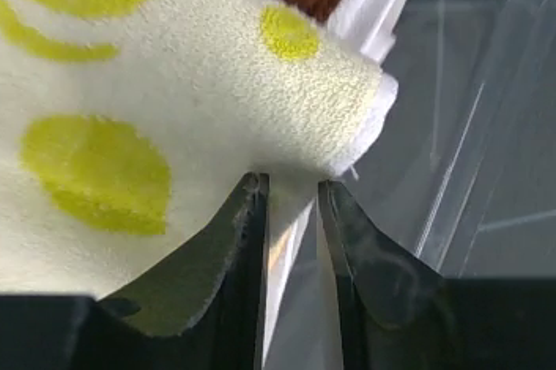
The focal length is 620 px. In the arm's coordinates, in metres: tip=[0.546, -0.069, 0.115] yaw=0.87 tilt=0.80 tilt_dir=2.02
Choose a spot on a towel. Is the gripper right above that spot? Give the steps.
Towel: pixel (43, 85)
Going straight down, the gripper lands at: (280, 179)
Gap right in the picture ≈ -0.053 m
Gap up in the picture ≈ 0.024 m
Picture right, in the arm's axes = (cos(yaw), sin(yaw)) = (cos(0.87), sin(0.87)) = (0.645, 0.764)
Picture up, in the arm's axes = (-sin(yaw), cos(yaw)) = (-0.764, 0.645)
Move = gap right × picture right + gap up × picture up = -0.053 × (0.645, 0.764) + 0.024 × (-0.764, 0.645) = (-0.053, -0.025) m
New position = tip + move = (0.546, -0.069) + (-0.053, -0.025) = (0.493, -0.094) m
Length of the move = √((-0.053)² + (-0.025)²) = 0.059 m
Lined up (within 0.02 m)? 0.059 ≥ 0.02, so no
